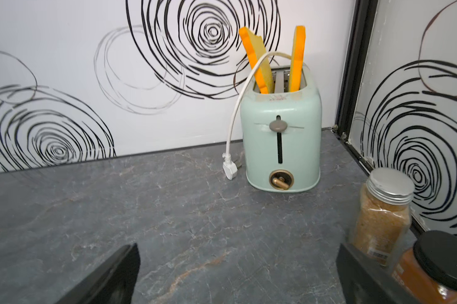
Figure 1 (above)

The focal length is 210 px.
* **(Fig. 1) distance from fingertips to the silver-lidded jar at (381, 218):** 21.2 cm
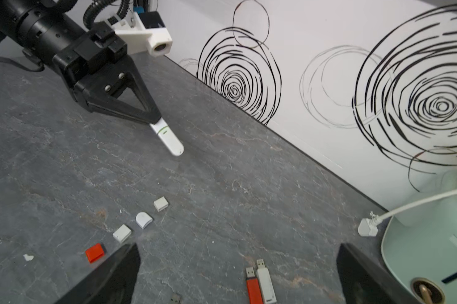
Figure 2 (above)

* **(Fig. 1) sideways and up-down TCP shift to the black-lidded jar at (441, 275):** Right: 16.2 cm; down: 8.0 cm
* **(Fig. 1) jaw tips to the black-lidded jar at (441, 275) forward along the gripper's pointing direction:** 4.1 cm
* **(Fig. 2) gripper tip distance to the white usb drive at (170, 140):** 20.2 cm
